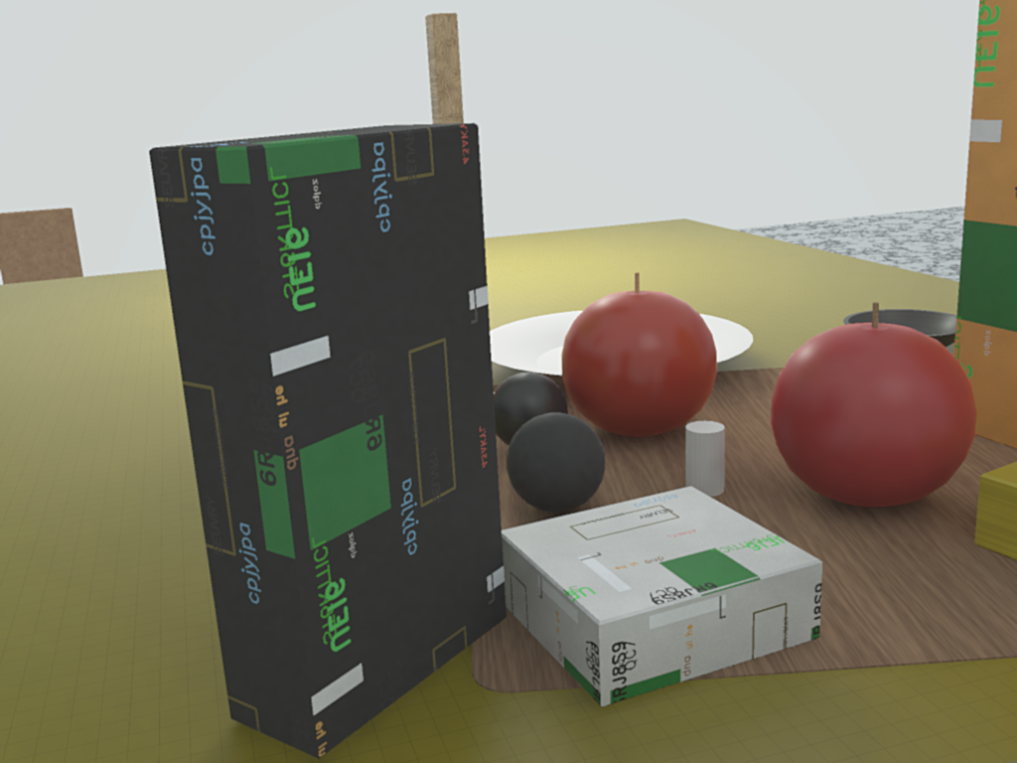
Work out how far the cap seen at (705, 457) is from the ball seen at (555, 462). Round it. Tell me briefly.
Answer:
They're about 7 cm apart.
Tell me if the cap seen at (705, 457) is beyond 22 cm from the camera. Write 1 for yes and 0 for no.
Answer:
1
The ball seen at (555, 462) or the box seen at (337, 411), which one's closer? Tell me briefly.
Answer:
That's the box.
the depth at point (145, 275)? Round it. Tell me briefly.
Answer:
It's 111 cm away.
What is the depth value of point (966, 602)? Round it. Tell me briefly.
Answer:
Its depth is about 36 cm.
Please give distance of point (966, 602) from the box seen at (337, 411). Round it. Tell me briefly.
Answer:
My estimate is 23 cm.
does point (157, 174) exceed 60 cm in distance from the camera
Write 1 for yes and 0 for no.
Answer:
0
